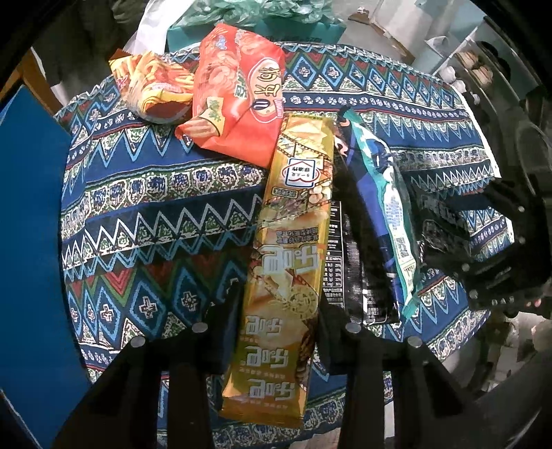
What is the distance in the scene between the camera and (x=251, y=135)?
0.140 metres

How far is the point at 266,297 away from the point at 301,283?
1.8 centimetres

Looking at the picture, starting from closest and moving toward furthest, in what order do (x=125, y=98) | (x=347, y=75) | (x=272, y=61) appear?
1. (x=125, y=98)
2. (x=272, y=61)
3. (x=347, y=75)

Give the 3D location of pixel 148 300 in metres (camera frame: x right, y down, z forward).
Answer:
(-0.087, 0.047, 0.121)

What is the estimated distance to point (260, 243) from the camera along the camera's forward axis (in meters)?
0.108

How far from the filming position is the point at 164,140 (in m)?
0.147

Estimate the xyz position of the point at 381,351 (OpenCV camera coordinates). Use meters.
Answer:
(0.039, 0.043, 0.061)

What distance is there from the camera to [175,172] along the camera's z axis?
5.73 inches

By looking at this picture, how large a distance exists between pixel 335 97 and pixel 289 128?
0.106 metres

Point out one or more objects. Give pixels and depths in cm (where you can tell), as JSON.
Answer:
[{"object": "blue panel", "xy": [28, 241]}, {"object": "patterned tablecloth", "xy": [144, 213], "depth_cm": 13.1}, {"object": "long gold snack pack", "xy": [293, 249], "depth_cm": 10.6}, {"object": "black pack", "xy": [344, 262], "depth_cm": 13.2}, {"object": "green plastic bag", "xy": [255, 13]}, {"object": "red chip bag", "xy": [242, 100], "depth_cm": 13.6}]

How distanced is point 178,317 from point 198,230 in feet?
0.209

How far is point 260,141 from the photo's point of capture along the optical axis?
5.62 inches

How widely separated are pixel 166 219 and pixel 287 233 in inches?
3.50

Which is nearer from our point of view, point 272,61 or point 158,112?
point 158,112

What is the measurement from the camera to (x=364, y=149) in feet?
0.406

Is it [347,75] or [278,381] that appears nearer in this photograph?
[278,381]

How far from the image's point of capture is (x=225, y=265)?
0.473ft

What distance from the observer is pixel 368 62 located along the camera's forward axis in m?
0.200
